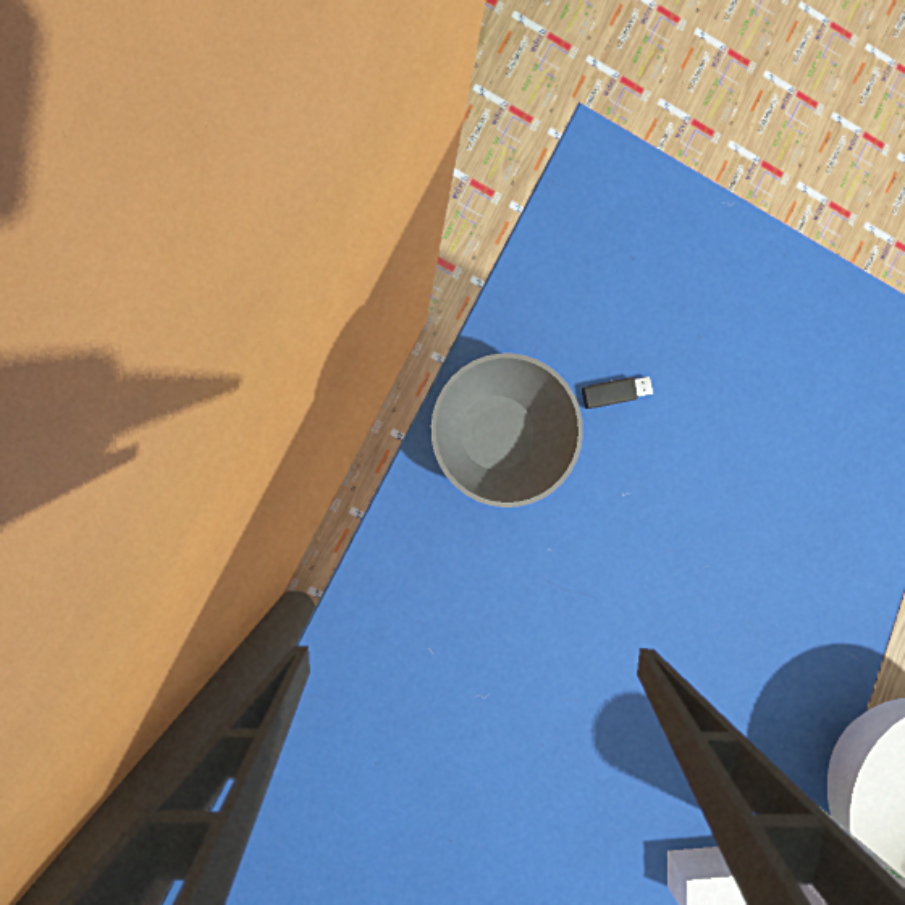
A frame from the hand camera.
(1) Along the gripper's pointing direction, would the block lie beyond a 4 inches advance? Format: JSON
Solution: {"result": true}
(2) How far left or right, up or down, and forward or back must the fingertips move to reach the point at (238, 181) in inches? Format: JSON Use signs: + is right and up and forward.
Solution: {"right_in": -3.0, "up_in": 4.5, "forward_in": 3.7}
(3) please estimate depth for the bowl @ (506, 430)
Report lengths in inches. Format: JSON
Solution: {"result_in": 14.9}
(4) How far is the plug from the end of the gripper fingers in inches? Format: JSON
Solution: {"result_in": 11.7}
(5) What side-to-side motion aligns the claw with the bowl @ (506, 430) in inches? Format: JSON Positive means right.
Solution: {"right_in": 1.3}
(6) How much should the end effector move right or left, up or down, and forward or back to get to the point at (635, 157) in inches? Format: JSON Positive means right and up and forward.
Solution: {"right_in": 5.0, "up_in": 7.2, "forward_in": 13.0}
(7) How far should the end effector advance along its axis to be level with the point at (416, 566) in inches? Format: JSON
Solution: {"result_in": 9.5}
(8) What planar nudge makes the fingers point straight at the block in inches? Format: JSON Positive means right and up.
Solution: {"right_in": 6.4, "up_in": -11.6}
